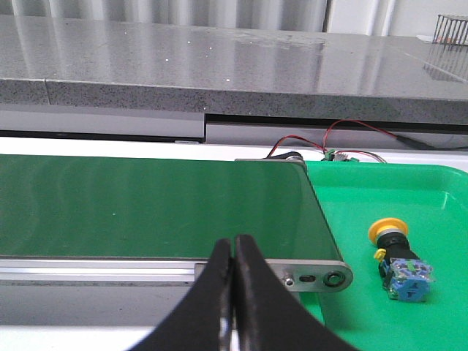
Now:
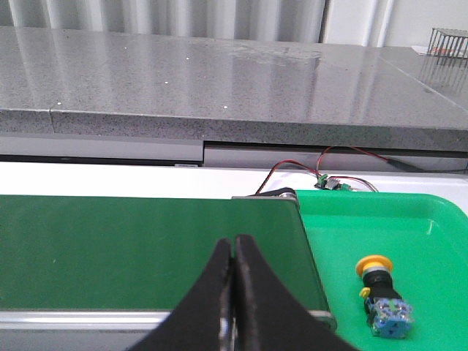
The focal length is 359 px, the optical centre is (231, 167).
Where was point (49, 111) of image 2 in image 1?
[44, 81]
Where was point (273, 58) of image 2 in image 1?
[276, 42]
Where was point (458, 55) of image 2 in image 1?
[465, 43]
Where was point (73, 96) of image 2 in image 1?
[70, 69]
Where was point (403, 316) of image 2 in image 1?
[423, 276]
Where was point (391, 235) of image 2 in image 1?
[404, 205]
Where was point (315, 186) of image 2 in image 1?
[322, 160]
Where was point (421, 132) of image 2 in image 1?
[433, 104]
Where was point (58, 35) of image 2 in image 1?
[57, 22]
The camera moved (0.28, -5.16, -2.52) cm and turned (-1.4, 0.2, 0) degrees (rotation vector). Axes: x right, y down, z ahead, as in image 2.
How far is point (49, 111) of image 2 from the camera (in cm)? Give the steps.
Same point in image 1: (44, 81)
Lens distortion: small
Corrected for the turn = (44, 81) rotated by (1.4, -0.2, 0) degrees = (41, 72)
Shift in y = 72 − 111 = -39 px
Pixels from centre = 72 − 167 = -95 px
Depth = (focal length × move down − pixels from centre × move ahead) ÷ shift = (359 × (-5.16) − (-95) × (-2.52)) ÷ (-39) = (-1852.44 − 239.4) ÷ (-39) = -2091.84 ÷ (-39) = 53.6 cm
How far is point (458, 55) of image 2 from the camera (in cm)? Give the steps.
Same point in image 1: (465, 43)
Lens distortion: small
Corrected for the turn = (465, 43) rotated by (1.4, -0.2, 0) degrees = (465, 33)
Shift in y = 33 − 55 = -22 px
Pixels from centre = 33 − 167 = -134 px
Depth = (focal length × move down − pixels from centre × move ahead) ÷ shift = (359 × (-5.16) − (-134) × (-2.52)) ÷ (-22) = (-1852.44 − 337.68) ÷ (-22) = -2190.12 ÷ (-22) = 99.6 cm
